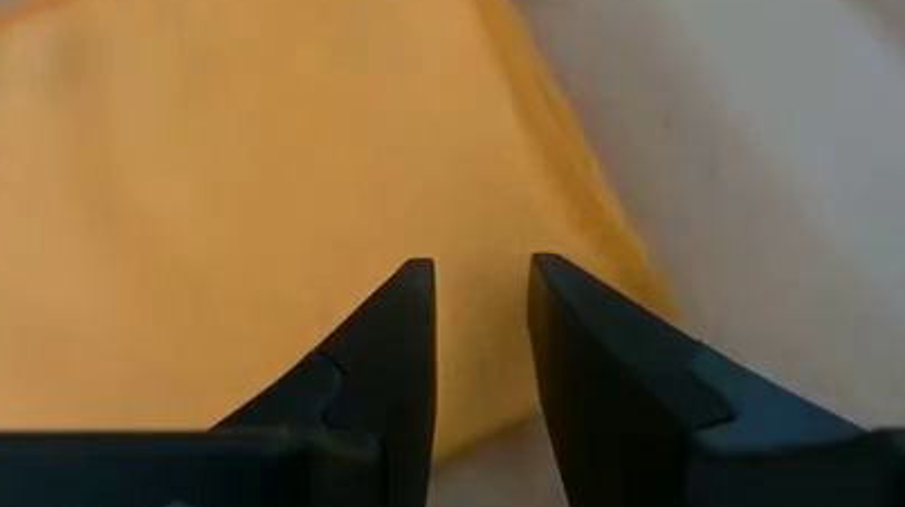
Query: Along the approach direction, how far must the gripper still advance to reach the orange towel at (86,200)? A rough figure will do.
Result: approximately 0.06 metres
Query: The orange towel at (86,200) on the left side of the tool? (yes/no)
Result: yes
